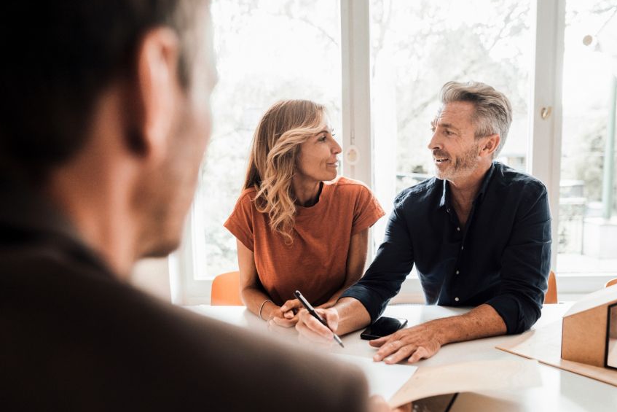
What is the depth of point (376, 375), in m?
1.042
